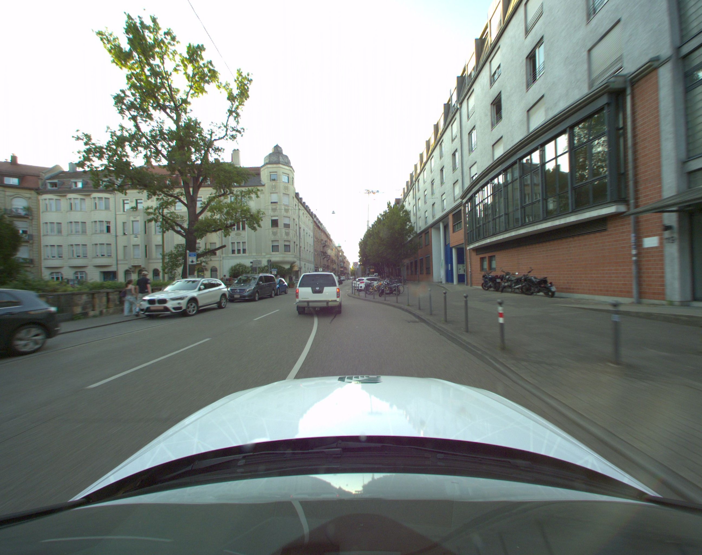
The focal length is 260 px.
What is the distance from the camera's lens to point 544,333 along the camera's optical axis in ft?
18.9

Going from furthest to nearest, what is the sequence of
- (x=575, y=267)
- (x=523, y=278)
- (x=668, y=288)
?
(x=523, y=278) > (x=575, y=267) > (x=668, y=288)

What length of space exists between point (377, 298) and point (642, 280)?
11923 mm

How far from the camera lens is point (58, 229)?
4066 cm

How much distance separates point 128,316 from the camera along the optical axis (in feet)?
36.1

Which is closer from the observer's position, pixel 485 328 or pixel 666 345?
pixel 666 345

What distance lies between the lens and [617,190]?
8953 millimetres

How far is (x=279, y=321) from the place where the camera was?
30.8 ft

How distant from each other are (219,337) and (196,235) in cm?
1975

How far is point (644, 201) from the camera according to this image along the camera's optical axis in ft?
27.3

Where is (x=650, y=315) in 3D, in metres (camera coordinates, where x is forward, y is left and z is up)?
(6.44, -7.22, -0.96)

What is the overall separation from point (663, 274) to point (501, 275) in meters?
8.07

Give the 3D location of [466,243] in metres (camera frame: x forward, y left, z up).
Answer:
(21.98, -9.27, 2.69)

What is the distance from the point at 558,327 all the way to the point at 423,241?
3135 centimetres

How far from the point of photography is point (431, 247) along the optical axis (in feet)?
108

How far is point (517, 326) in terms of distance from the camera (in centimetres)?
659

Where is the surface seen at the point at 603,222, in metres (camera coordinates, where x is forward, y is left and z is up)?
(9.77, -9.20, 1.97)

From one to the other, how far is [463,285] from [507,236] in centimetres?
823

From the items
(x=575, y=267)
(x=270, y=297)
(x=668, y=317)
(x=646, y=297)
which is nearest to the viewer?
(x=668, y=317)

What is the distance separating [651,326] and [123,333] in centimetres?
1340

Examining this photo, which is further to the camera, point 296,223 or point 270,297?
point 296,223

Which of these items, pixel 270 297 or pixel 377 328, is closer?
pixel 377 328

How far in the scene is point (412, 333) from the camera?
705cm
